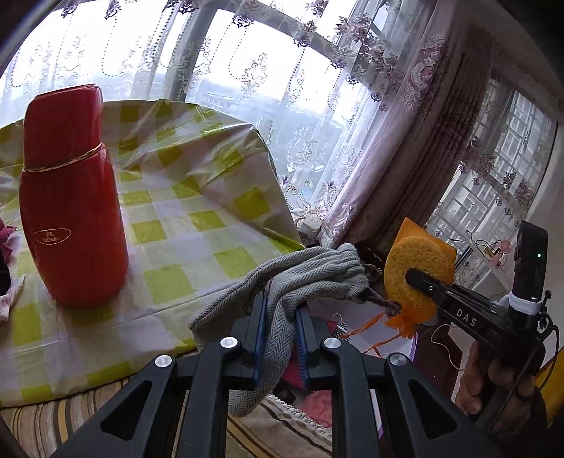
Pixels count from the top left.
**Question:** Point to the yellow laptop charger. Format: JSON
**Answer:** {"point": null}

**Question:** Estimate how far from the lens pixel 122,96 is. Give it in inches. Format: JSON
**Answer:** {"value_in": 15.6}

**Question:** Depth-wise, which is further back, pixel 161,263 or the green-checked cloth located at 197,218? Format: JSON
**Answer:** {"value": "green-checked cloth located at 197,218"}

